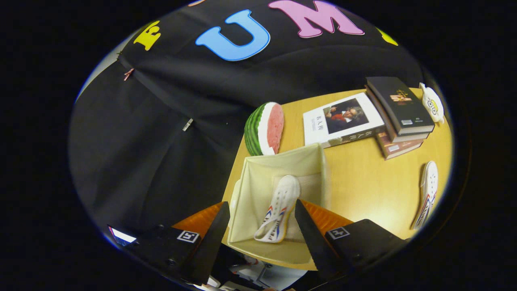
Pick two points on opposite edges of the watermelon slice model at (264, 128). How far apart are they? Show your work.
Actual size ~ 14.8 cm
Edges: (244, 128), (282, 128)
Size in the image = 282 - 244 = 38 px
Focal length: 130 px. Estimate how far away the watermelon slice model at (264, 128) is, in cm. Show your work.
Distance from the camera = focal length * actual size / size in the image = 130 * 14.8 / 38 = 50.6 cm
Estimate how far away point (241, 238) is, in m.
0.27
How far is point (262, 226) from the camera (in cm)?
33.5
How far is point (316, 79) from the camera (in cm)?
54.8
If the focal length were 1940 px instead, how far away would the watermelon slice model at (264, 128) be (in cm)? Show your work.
Distance from the camera = focal length * actual size / size in the image = 1940 * 14.8 / 38 = 755.6 cm
